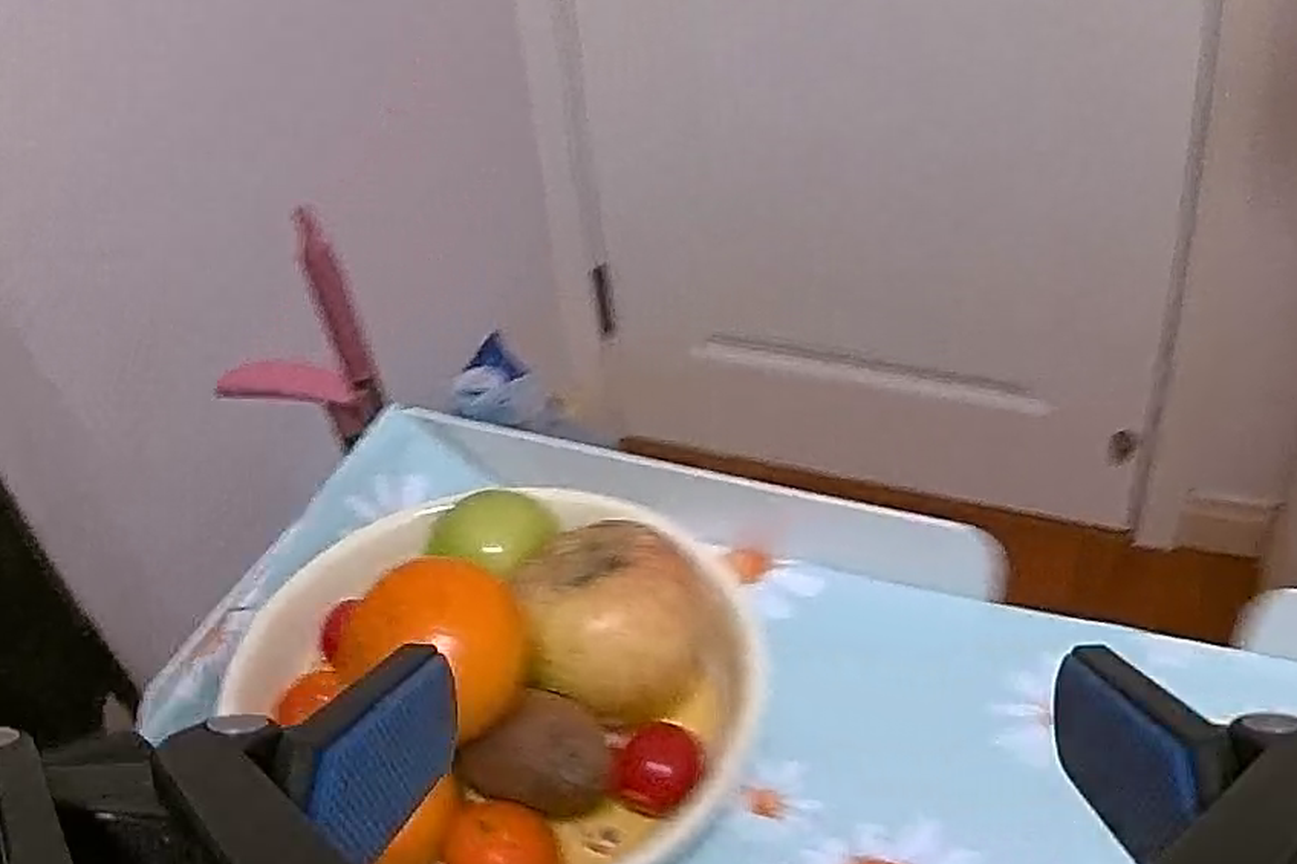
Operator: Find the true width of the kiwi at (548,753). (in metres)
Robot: ~0.040 m
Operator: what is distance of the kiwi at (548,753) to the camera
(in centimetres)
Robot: ~34.0 cm
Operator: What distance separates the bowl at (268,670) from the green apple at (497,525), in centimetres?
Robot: ~10.8 cm
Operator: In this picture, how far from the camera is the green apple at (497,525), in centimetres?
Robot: ~42.3 cm
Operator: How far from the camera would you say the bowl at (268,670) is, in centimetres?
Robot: ~40.3 cm
